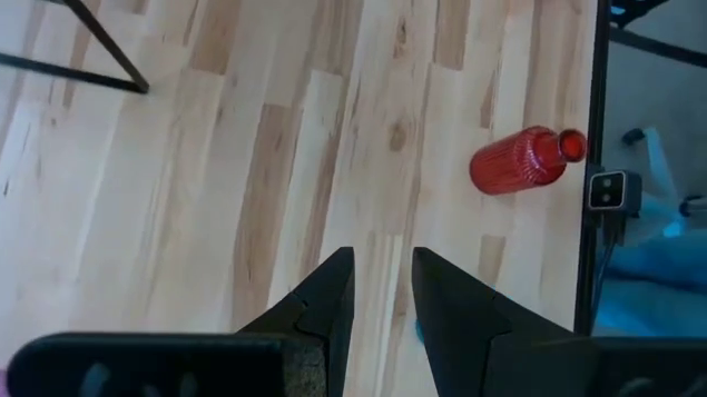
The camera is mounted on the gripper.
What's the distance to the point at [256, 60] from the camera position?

15.4 inches

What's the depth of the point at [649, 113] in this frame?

58.5 inches

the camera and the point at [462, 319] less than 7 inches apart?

yes

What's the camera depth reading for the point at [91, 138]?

13.8 inches

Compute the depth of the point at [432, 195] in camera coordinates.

16.2 inches

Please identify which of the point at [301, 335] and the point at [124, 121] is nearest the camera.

the point at [301, 335]

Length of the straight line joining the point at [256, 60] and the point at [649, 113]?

68.6 inches

